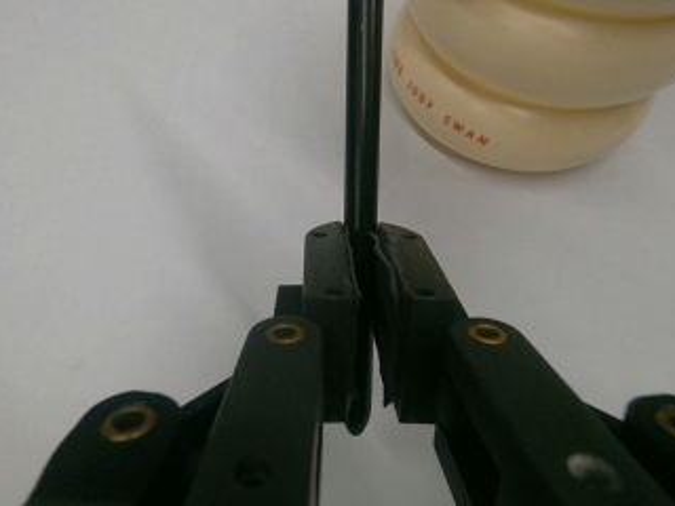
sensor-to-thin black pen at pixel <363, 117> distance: 8 centimetres
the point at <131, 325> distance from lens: 14 centimetres
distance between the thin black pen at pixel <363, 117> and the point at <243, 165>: 10 centimetres
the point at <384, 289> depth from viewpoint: 9 centimetres
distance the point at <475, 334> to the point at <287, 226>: 10 centimetres
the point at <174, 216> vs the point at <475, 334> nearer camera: the point at <475, 334>
